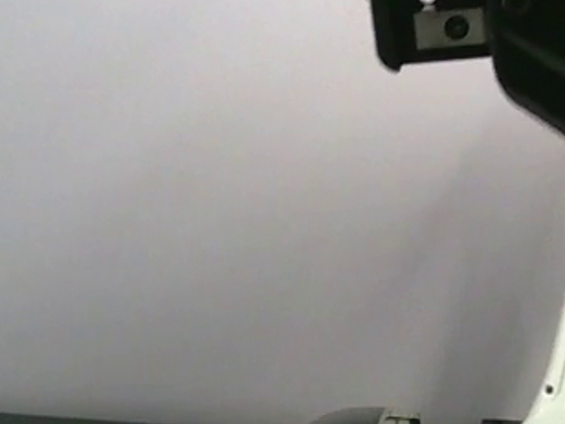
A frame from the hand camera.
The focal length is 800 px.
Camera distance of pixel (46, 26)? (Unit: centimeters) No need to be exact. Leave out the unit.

83

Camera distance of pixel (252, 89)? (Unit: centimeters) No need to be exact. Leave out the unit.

80

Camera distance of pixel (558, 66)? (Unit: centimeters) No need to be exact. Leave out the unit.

15

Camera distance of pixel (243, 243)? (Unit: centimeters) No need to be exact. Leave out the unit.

84

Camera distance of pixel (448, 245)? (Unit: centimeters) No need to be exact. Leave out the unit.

79

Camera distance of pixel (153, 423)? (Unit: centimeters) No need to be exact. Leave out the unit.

91

